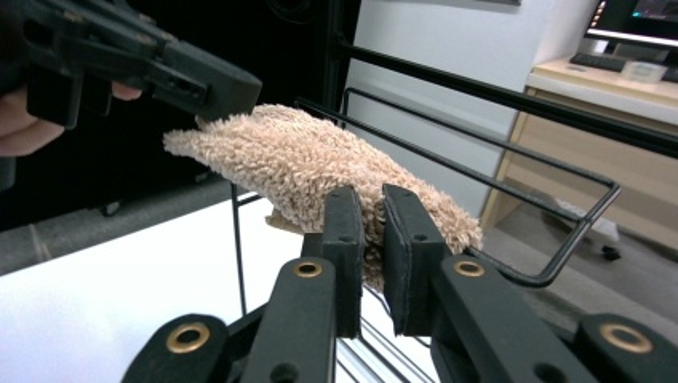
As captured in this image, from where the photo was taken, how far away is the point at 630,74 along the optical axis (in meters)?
1.07

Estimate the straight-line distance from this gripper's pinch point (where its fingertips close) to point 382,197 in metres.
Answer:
0.008

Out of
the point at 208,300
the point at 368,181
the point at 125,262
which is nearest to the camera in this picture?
the point at 368,181

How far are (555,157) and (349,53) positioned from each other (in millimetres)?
845

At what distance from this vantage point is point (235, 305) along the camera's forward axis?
16.05 inches

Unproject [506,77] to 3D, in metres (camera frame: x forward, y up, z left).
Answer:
(1.204, 0.397, -0.584)

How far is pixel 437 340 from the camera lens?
7.3 cm

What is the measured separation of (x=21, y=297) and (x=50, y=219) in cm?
135.6

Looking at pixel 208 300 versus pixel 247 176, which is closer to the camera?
pixel 247 176

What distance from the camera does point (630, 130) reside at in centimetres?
76.7

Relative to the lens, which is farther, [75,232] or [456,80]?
[75,232]

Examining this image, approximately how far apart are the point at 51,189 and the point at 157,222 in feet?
1.26

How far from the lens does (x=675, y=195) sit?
1.02 m

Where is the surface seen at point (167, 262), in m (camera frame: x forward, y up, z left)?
(0.455, -0.094, 0.225)

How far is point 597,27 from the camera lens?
1.32 metres

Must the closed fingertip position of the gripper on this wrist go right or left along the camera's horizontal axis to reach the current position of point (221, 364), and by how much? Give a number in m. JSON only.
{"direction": "left", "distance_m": 0.026}

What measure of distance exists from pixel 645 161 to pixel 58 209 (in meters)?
2.05

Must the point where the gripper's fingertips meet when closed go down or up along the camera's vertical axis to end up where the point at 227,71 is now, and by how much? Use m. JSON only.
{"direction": "up", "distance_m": 0.058}

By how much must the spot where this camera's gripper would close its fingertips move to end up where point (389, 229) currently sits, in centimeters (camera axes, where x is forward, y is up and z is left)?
(-2.1, -0.3, -0.4)

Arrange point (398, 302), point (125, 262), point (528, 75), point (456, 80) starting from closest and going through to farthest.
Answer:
point (398, 302) < point (125, 262) < point (456, 80) < point (528, 75)

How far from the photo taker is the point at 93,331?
36.4 centimetres

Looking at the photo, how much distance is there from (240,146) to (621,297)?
1658 mm

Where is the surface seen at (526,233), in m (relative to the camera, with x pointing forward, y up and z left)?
(1.604, -0.198, -0.874)

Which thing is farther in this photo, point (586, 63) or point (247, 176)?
point (586, 63)

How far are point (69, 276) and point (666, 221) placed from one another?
57.83 inches

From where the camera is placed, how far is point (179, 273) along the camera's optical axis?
17.34 inches

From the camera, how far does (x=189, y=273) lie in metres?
0.44
